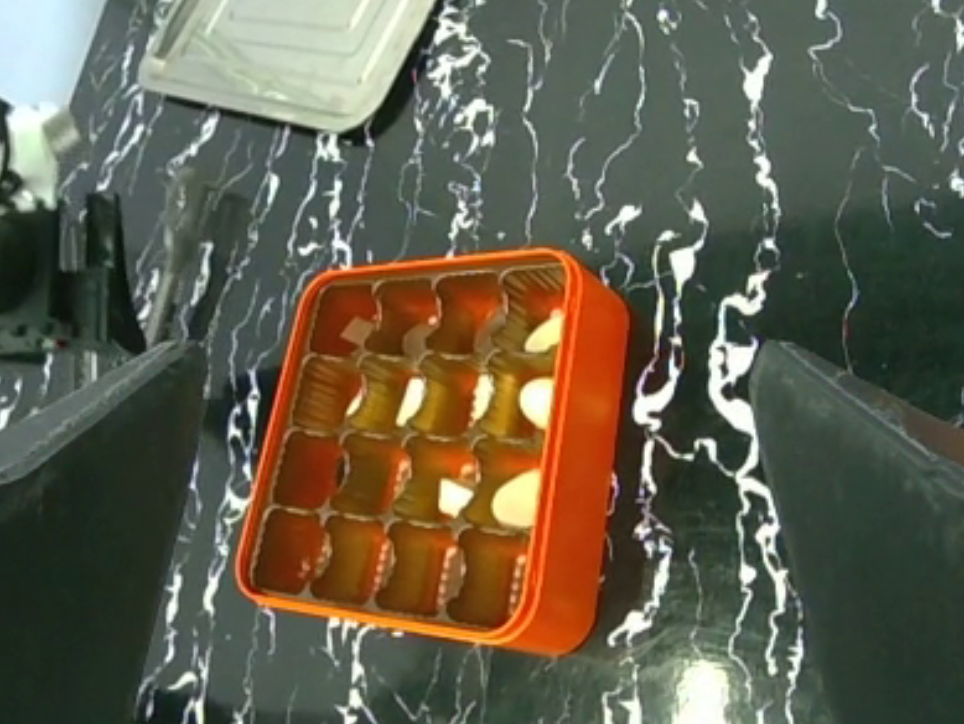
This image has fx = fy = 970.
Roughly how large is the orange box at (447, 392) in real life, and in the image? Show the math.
Actual span ≈ 18.4 cm
Edge pixels: (409, 631), (469, 257)
Apparent span = √((469 − 409)² + (631 − 257)²) = 379 px
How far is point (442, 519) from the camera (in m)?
0.489
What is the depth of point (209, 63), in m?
0.854
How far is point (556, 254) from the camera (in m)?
0.472
